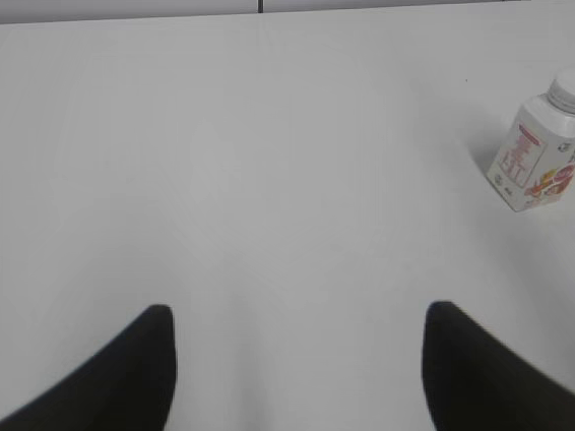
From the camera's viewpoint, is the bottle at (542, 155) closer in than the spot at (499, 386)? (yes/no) No
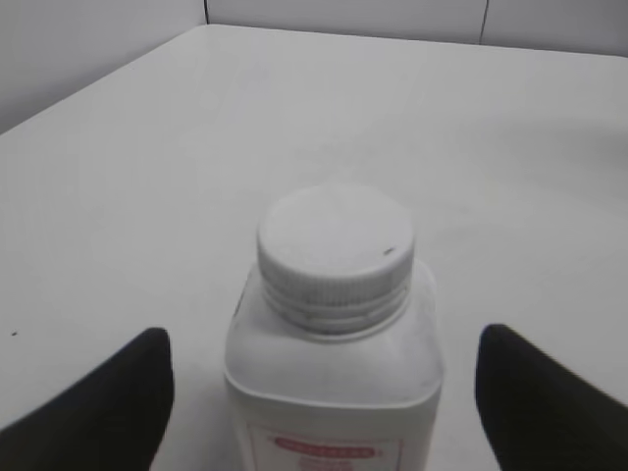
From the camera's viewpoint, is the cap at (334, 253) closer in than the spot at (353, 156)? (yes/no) Yes
